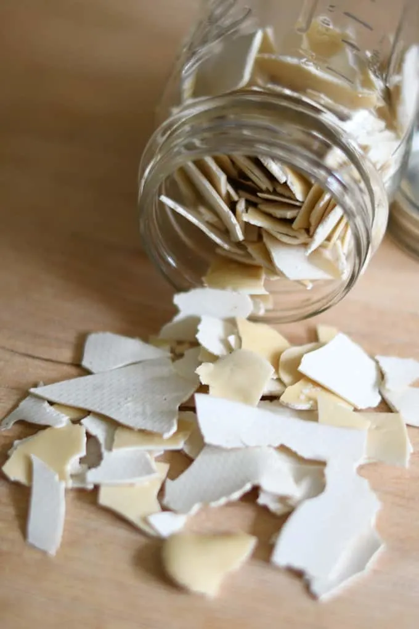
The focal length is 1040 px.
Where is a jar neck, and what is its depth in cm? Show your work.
Position in the image: (275, 140)
Endpoints: (148, 144), (386, 197)
Size in pixels = sqrt((386 - 148)^2 + (197 - 144)^2) = 244 px
Physical size: about 7.7 cm
Depth = focal length * physical size / size in pixels = 1040 * 7.7 / 244 = 32.8 cm
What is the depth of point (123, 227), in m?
0.395
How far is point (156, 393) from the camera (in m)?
0.348
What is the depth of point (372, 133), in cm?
34.4
